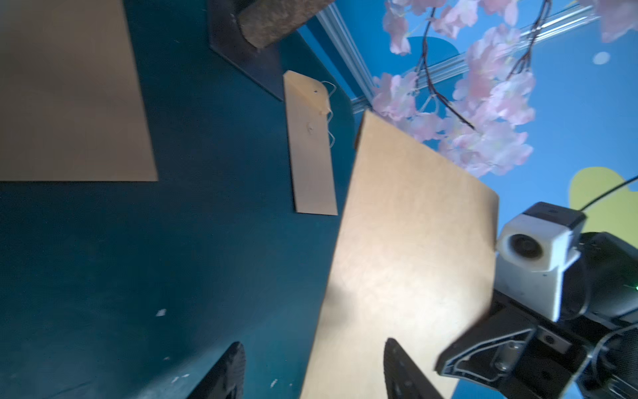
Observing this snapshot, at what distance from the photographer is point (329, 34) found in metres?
0.447

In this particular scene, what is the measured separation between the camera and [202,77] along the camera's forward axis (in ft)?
0.835

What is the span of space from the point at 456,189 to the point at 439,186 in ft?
0.059

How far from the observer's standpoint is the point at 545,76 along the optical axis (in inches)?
22.06

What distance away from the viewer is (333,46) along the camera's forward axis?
516 millimetres

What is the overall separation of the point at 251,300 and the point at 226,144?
18.4cm

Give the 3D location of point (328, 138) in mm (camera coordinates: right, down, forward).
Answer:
(33, -174, 534)

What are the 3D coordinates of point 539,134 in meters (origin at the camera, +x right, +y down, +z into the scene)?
(0.573, -0.197, 0.567)

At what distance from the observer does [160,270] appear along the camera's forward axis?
0.649 feet

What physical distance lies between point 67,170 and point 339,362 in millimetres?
211

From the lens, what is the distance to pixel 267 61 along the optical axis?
35.5 cm

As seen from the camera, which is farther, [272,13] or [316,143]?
[316,143]

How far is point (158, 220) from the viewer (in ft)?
0.657

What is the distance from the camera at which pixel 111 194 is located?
174 mm

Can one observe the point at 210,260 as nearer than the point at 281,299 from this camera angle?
Yes

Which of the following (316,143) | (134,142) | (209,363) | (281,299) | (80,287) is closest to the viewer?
(80,287)

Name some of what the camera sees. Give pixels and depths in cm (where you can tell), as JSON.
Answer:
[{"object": "bag", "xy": [407, 242], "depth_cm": 12.5}, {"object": "string", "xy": [333, 140]}]

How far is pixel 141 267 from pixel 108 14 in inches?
7.69
